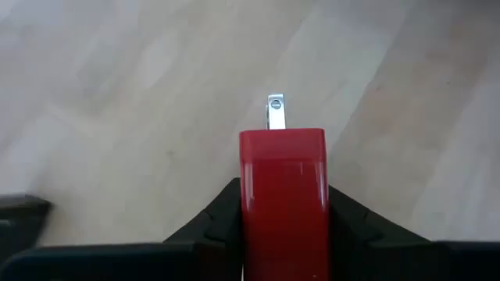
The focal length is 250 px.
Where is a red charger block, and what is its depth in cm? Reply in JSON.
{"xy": [283, 198], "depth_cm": 7.5}
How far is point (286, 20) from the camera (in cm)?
13.7
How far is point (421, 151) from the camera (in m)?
0.126
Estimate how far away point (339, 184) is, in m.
0.125
